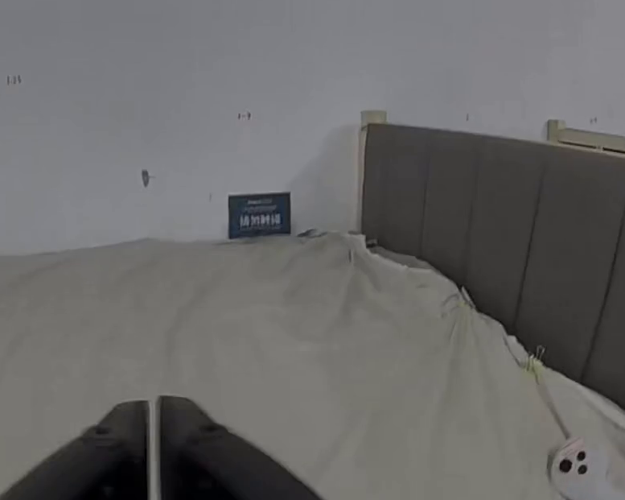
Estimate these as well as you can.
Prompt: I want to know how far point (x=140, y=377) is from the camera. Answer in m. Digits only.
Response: 0.562

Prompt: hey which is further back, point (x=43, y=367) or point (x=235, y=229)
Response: point (x=235, y=229)

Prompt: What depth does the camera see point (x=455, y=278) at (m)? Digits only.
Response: 0.847

